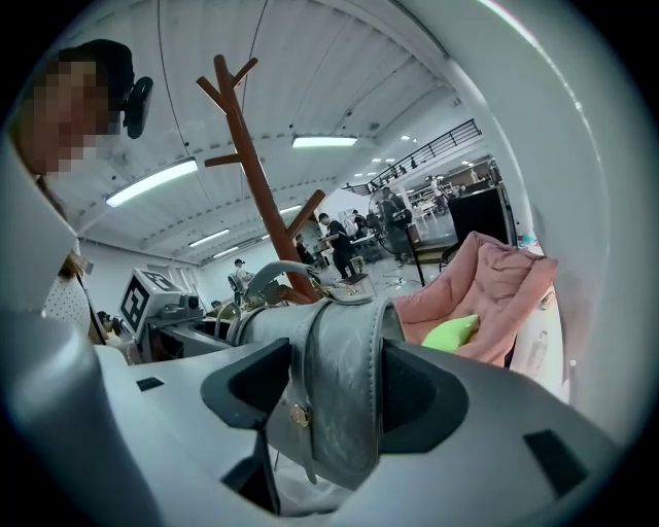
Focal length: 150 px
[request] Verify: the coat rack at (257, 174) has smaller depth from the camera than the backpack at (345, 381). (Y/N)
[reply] N
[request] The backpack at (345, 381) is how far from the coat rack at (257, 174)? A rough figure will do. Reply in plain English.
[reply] approx 291mm
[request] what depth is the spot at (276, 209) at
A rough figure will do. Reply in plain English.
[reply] Maybe 237mm.
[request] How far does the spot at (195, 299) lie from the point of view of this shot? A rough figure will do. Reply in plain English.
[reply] It's about 186mm away.
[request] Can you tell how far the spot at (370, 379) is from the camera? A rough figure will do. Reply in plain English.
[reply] That's 71mm.
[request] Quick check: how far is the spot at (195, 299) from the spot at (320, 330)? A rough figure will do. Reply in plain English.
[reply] Around 218mm, point to point.
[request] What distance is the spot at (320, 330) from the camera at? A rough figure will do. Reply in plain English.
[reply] It's about 93mm away.
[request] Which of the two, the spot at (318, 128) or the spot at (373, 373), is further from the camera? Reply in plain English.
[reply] I think the spot at (318, 128).
